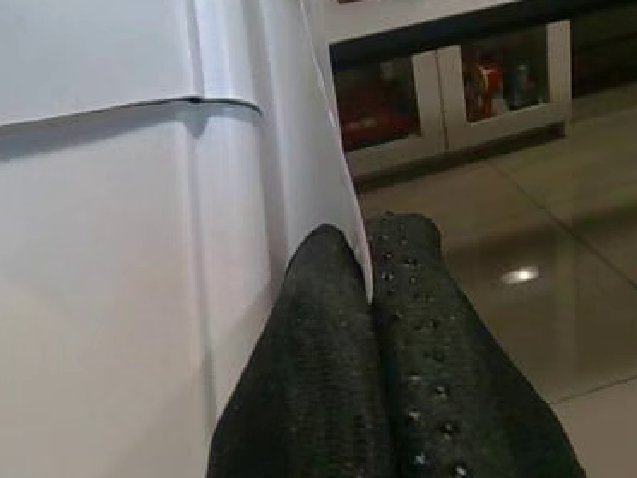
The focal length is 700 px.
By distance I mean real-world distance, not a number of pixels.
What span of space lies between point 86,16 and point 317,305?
0.057 meters

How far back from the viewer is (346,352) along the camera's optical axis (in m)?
0.064

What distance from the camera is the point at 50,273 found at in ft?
0.306

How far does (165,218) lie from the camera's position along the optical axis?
92 millimetres

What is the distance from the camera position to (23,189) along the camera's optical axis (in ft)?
0.310

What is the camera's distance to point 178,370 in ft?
0.293

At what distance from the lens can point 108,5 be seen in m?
0.096

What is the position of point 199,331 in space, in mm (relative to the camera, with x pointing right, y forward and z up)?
(-15, 90, -12)

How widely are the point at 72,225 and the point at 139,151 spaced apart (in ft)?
0.044

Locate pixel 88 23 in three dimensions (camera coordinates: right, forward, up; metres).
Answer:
(-0.032, 0.095, 0.030)

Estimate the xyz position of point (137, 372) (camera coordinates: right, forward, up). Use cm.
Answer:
(-2.3, 9.0, -1.7)

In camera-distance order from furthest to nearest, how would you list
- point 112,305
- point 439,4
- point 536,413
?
point 439,4 → point 112,305 → point 536,413

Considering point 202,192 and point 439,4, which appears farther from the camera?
point 439,4

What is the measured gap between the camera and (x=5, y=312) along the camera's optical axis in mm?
93

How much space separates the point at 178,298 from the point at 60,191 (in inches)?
0.88

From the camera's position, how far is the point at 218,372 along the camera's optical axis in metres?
0.089

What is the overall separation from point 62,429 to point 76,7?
57mm

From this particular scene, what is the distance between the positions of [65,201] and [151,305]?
0.019 meters

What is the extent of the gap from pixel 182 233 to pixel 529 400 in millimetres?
49

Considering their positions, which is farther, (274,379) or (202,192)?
(202,192)

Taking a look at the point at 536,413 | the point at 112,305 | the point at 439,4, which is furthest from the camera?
the point at 439,4

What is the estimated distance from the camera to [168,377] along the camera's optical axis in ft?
0.293

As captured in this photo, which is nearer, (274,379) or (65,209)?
(274,379)
